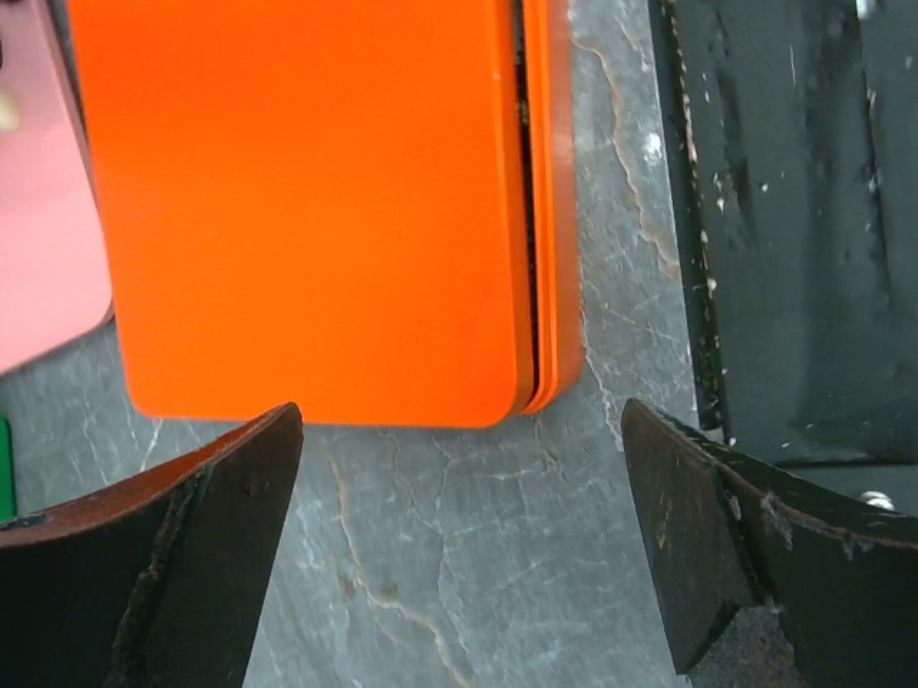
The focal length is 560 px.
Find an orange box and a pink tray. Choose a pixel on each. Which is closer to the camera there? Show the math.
Orange box: at (317, 168), depth: about 20.7 cm
Pink tray: at (55, 290), depth: about 36.7 cm
Depths: 20.7 < 36.7
Answer: orange box
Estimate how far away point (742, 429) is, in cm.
22.4
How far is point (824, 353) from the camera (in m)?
0.210
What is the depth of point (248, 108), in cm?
21.6
